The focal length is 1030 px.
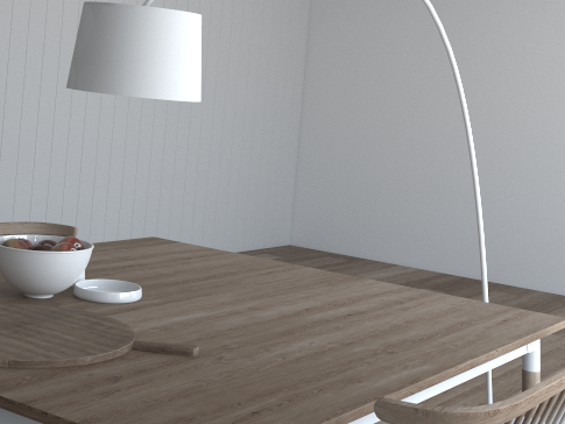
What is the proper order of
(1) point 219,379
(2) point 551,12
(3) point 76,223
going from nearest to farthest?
(1) point 219,379 → (3) point 76,223 → (2) point 551,12

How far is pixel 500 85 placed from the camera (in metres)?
8.66

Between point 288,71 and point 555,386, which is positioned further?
point 288,71

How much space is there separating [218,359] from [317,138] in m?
7.09

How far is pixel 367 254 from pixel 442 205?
2.84 ft

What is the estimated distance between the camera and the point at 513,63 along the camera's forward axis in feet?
28.2

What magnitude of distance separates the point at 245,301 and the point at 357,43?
20.6 feet

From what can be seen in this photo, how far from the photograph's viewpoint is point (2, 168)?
6.75m

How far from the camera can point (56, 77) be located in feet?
23.0

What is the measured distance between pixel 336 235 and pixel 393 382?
7007 millimetres

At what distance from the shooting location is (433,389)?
9.50 feet

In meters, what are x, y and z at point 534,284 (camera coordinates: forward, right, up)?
(8.61, 2.05, -0.58)

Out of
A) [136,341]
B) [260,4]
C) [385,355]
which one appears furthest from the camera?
[260,4]

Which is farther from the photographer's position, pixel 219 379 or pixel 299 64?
pixel 299 64

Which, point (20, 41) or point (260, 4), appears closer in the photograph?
point (20, 41)

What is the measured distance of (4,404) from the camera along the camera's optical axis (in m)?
2.21

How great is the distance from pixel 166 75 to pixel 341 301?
38.9 inches

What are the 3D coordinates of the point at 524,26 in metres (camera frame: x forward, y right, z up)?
(8.51, 2.01, 1.54)

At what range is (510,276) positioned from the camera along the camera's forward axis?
28.6 feet

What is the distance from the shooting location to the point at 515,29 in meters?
8.56

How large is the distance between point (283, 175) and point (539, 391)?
7.24 m

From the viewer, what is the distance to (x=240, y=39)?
8.77 metres

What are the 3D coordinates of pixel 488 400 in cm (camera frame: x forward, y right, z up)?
(394, 76, -69)
